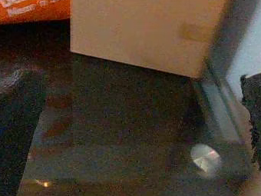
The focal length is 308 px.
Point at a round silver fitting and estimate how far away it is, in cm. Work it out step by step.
Position in the image: (205, 158)
Edges: (199, 144), (215, 176)
Apparent span = √((215 − 199)² + (176 − 144)²) = 36 px
Physical span ≈ 3.5 cm
Distance = focal length × physical span / apparent span = 308 × 3.5 / 36 = 29.9 cm
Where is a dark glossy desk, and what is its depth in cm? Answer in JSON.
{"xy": [106, 124], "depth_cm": 33.5}
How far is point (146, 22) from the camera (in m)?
0.366
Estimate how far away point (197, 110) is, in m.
0.362
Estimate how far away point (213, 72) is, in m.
0.406
